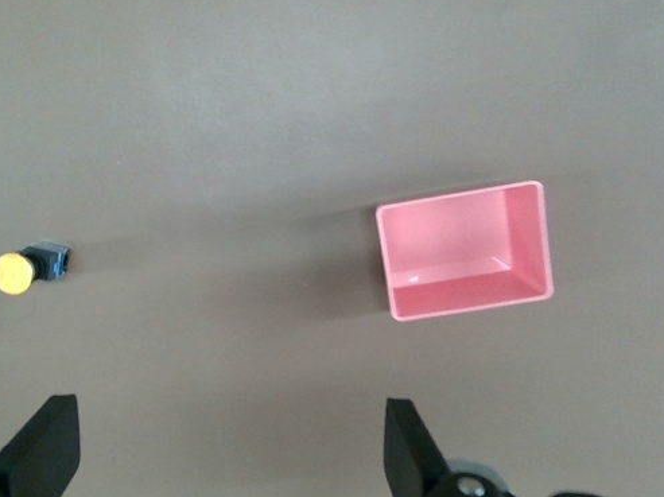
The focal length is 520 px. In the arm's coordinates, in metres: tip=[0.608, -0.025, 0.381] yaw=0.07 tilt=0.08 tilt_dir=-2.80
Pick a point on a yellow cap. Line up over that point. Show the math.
Yellow cap: at (12, 270)
Spot straight below the gripper: (287, 228)
Offset right in the picture ≈ -0.254 m
Offset up in the picture ≈ -0.028 m
Picture right, in the arm's axes = (cos(yaw), sin(yaw)) = (cos(0.07), sin(0.07)) = (0.998, 0.070)
Picture up, in the arm's axes = (-sin(yaw), cos(yaw)) = (-0.070, 0.998)
Move = offset right × picture right + offset up × picture up = -0.254 × (0.998, 0.070) + (-0.028) × (-0.070, 0.998) = (-0.252, -0.046) m
Goal = tip + move = (0.608, -0.025) + (-0.252, -0.046) = (0.356, -0.071) m
Distance to move = √((-0.252)² + (-0.046)²) = 0.256 m
Lined up before the move (within 0.02 m)? 0.256 ≥ 0.02, so no
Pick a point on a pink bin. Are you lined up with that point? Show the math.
Pink bin: at (461, 252)
Spot straight below the gripper: (287, 228)
Offset right in the picture ≈ 0.179 m
Offset up in the picture ≈ -0.025 m
Picture right, in the arm's axes = (cos(yaw), sin(yaw)) = (cos(0.07), sin(0.07)) = (0.998, 0.070)
Picture up, in the arm's axes = (-sin(yaw), cos(yaw)) = (-0.070, 0.998)
Move = offset right × picture right + offset up × picture up = 0.179 × (0.998, 0.070) + (-0.025) × (-0.070, 0.998) = (0.180, -0.012) m
Goal = tip + move = (0.608, -0.025) + (0.180, -0.012) = (0.788, -0.037) m
Distance to move = √(0.180² + (-0.012)²) = 0.180 m
Lined up (within 0.02 m)? 0.180 ≥ 0.02, so no
